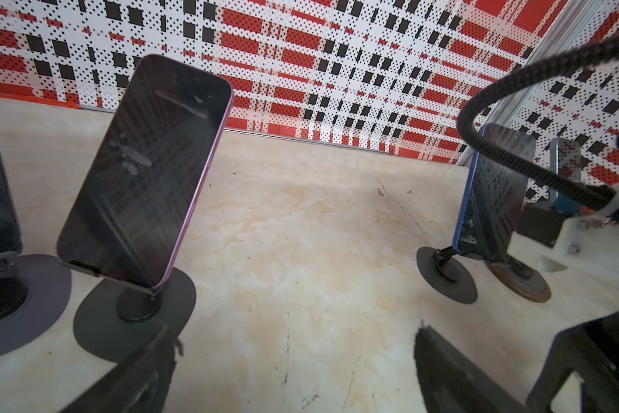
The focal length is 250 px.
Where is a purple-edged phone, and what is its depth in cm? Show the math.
Pixel: (129, 218)
Endpoints: (106, 277), (184, 64)
Size in the image = √((184 − 106)² + (277 − 64)²) = 227 px
True size ≈ 14.5 cm
Distance from the camera = focal length × true size / size in the image = 250 × 14.5 / 227 = 16.0 cm
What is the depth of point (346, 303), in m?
0.270
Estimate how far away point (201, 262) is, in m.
0.260
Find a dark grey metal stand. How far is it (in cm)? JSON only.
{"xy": [109, 336], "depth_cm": 19.0}
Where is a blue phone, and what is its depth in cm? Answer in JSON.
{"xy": [494, 193], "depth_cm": 29.7}
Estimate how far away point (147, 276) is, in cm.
16.2
